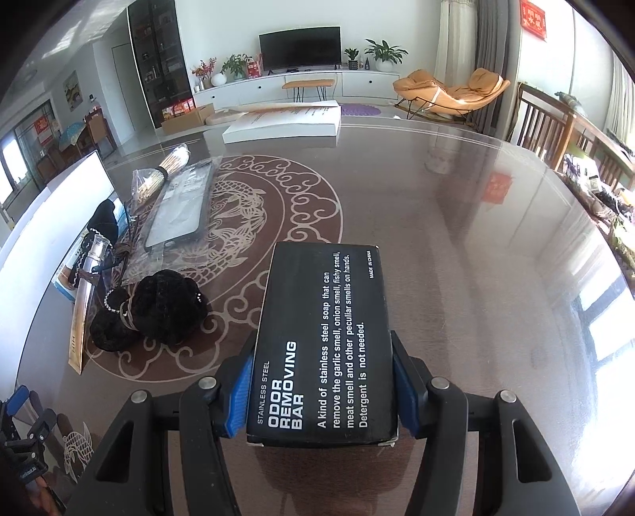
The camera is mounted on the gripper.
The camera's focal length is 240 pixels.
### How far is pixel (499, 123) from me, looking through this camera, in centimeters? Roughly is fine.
about 147 centimeters

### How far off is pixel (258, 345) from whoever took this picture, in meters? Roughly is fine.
about 0.09 meters

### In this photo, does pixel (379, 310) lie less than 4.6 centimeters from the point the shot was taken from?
no

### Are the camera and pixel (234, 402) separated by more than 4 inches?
no

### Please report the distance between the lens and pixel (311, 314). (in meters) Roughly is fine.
about 0.10 meters

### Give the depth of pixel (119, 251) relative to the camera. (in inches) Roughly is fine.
about 8 inches

